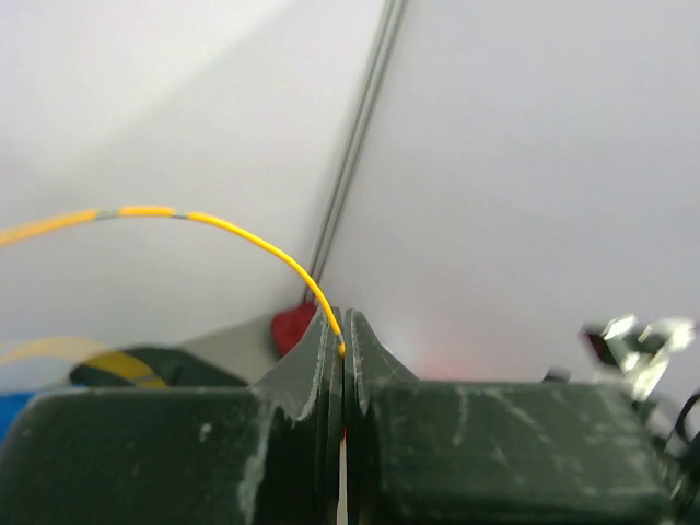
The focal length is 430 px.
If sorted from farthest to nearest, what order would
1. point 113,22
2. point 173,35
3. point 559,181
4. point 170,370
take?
point 170,370 > point 559,181 > point 173,35 > point 113,22

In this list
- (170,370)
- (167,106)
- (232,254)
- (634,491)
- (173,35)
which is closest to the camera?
(634,491)

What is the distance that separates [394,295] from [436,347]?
0.144 m

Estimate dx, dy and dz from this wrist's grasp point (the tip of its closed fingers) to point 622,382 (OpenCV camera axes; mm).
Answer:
(221, 76, 192)

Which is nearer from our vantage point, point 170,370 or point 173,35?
point 173,35

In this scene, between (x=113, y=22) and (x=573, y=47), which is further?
(x=573, y=47)

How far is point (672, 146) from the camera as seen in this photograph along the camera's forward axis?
1.924ft

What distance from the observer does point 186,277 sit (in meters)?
0.832

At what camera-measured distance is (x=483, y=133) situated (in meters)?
0.759

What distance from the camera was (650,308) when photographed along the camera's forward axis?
637mm

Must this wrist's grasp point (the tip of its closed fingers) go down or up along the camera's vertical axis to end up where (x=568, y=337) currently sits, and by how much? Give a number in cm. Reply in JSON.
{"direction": "down", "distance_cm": 10.5}

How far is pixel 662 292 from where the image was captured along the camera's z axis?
2.045ft

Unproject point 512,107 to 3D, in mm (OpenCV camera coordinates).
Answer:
(272, -265, 719)

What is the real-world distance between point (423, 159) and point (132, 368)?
0.667 meters

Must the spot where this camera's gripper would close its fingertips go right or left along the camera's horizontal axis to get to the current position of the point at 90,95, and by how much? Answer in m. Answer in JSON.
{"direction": "left", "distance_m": 0.342}

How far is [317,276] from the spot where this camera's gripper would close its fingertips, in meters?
0.952

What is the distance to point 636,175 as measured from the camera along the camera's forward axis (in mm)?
620

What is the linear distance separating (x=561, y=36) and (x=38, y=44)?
713 millimetres

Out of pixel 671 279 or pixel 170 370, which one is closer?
pixel 671 279

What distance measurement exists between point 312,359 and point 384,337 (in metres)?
0.915

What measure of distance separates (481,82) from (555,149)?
6.96 inches

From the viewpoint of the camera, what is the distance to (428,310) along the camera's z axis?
902mm

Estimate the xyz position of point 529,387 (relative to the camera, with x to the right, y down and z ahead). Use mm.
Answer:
(15, 10, 35)

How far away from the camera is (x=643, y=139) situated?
0.606m

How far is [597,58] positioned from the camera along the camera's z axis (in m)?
0.627

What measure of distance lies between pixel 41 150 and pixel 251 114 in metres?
0.321

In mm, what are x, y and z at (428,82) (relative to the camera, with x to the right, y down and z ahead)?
(147, -347, 813)
